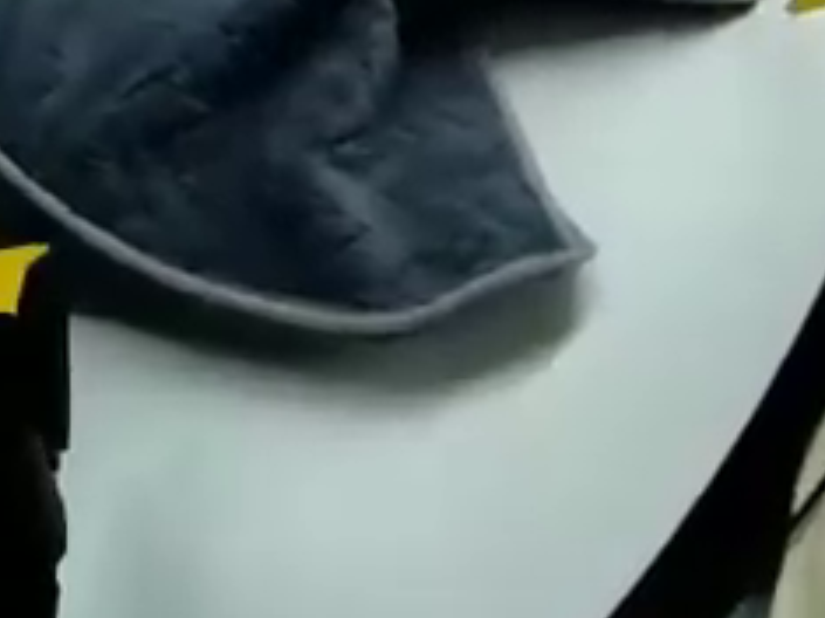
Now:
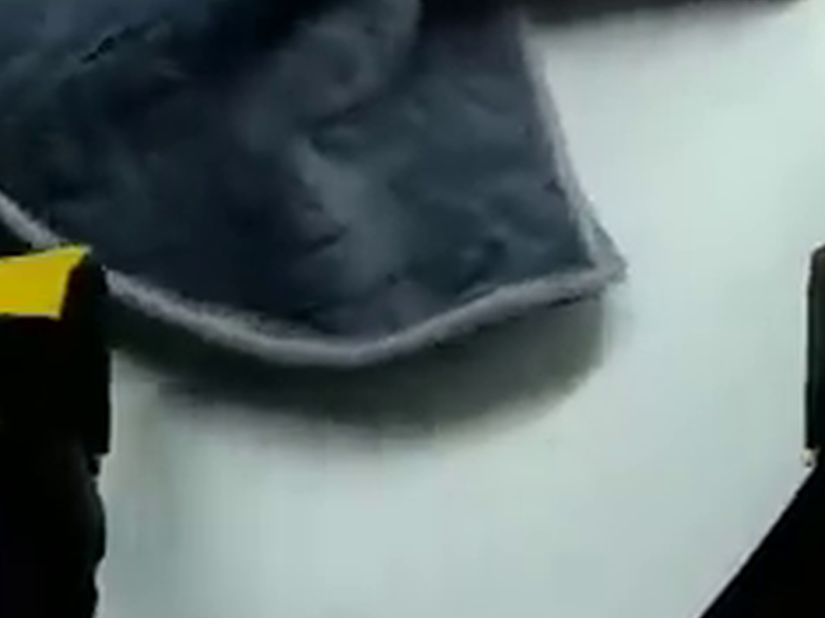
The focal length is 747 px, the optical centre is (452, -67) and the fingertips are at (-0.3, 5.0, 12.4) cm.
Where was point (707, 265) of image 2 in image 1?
[663, 248]
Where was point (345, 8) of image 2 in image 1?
[341, 46]
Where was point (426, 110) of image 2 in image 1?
[410, 129]
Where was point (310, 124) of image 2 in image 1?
[324, 144]
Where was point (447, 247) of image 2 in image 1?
[446, 240]
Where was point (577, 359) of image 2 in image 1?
[557, 325]
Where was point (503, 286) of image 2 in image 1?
[501, 264]
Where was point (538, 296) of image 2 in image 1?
[530, 271]
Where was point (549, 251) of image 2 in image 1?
[530, 238]
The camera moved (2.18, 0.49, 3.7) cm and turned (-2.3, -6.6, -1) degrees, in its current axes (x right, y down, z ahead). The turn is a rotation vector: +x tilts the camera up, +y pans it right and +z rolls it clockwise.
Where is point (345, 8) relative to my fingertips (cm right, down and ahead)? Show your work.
Match in image 1: (341, 46)
Lens distortion: small
With the camera's turn undone = (341, 46) rotated by (2.3, 6.6, 1) degrees = (427, 13)
Parallax in x = 427 − 345 = 82 px
Pixels from centre = 427 − 452 = -25 px
Depth = (focal length × move right − pixels from centre × move ahead) / parallax = (747 × 2.18 − (-25) × 3.7) / 82 = (1628.46 − (-92.5)) / 82 = 1720.96 / 82 = 21.0 cm
Right of the camera = (x − centre x) × depth / focal length = (345 − 452) × 21.0 / 747 = -3.0 cm
Down from the camera = (y − centre y) × depth / focal length = (8 − (-67)) × 21.0 / 747 = 2.1 cm
Offset = (right, down, depth) − fingertips = (-3.0, 2.1, 21.0) − (-0.3, 5.0, 12.4) = (-2.7, -2.9, 8.6) cm
Between the fingers? no
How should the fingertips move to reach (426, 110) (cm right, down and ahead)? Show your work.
Match in image 1: (410, 129)
Lens distortion: small
With the camera's turn undone = (410, 129) rotated by (2.3, 6.6, 1) degrees = (493, 97)
Parallax in x = 493 − 426 = 67 px
Pixels from centre = 493 − 452 = 41 px
Depth = (focal length × move right − pixels from centre × move ahead) / parallax = (747 × 2.18 − 41 × 3.7) / 67 = (1628.46 − 151.7) / 67 = 1476.76 / 67 = 22.0 cm
Right of the camera = (x − centre x) × depth / focal length = (426 − 452) × 22.0 / 747 = -0.8 cm
Down from the camera = (y − centre y) × depth / focal length = (110 − (-67)) × 22.0 / 747 = 5.2 cm
Offset = (right, down, depth) − fingertips = (-0.8, 5.2, 22.0) − (-0.3, 5.0, 12.4) = (-0.5, 0.2, 9.6) cm
Between the fingers? no
